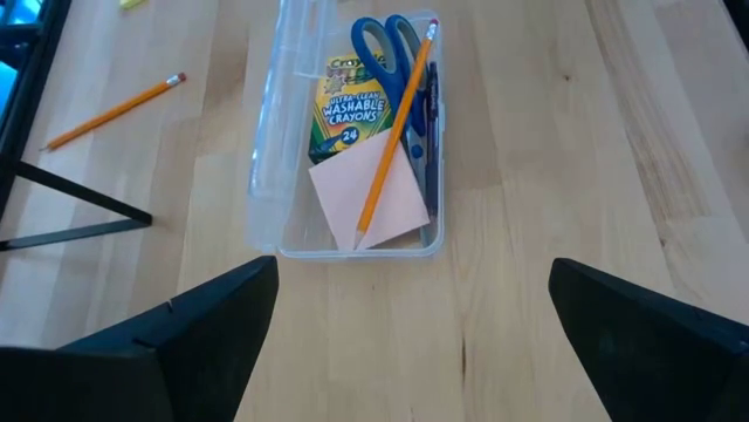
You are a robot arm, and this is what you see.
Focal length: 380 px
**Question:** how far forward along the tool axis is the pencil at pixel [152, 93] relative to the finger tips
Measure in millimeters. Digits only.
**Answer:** 344

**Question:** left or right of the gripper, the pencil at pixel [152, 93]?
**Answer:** left

